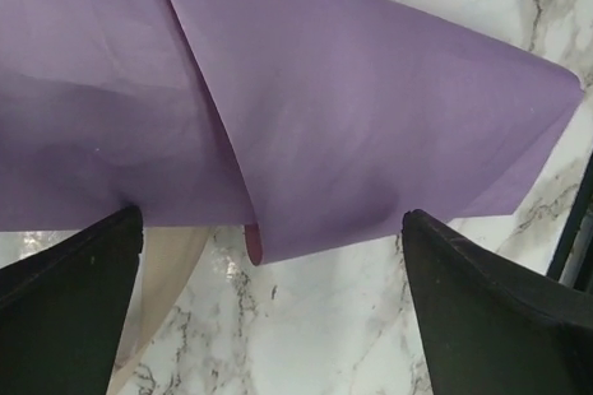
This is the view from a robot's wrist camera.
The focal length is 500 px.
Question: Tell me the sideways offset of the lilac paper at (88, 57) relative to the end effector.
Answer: Left 1.4 inches.

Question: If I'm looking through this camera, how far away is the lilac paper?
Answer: 4.1 inches.

